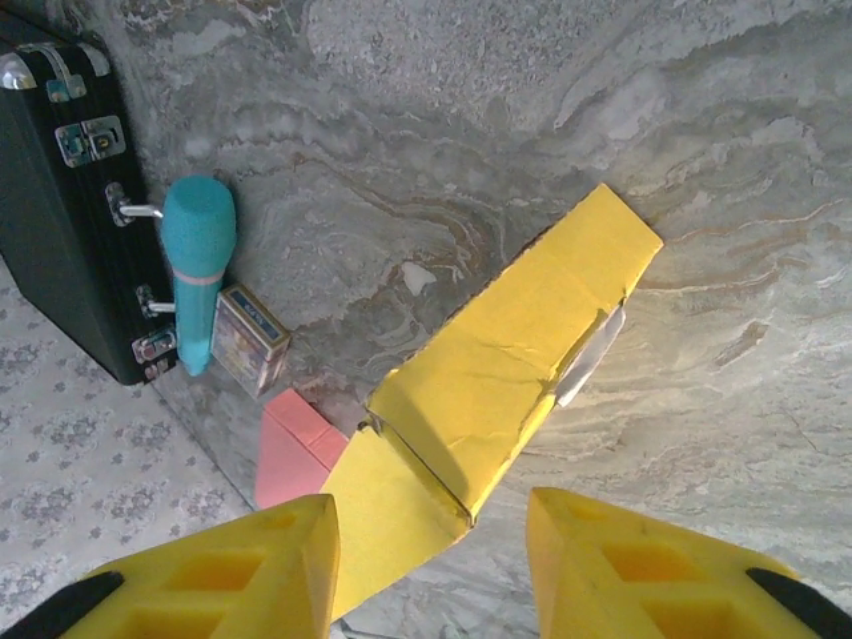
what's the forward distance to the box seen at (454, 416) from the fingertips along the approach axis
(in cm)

1.8 cm.

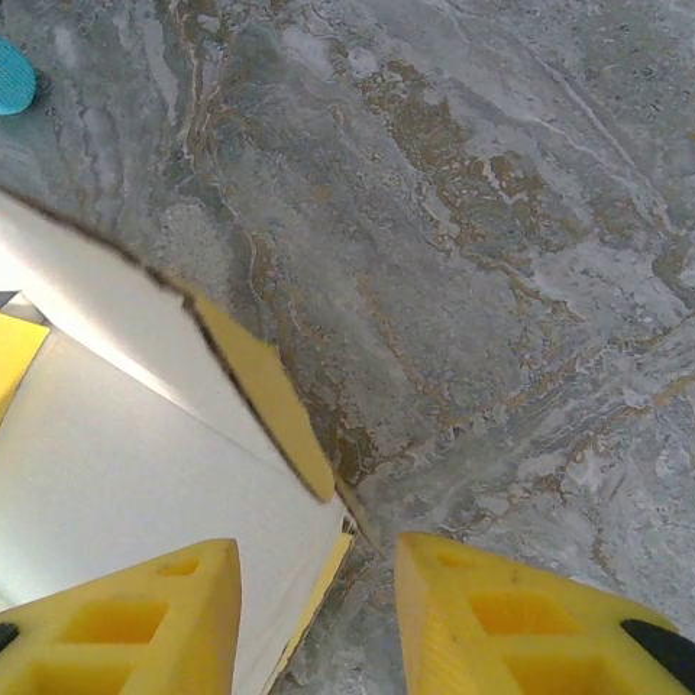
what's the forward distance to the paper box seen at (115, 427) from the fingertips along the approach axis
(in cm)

16.3 cm.

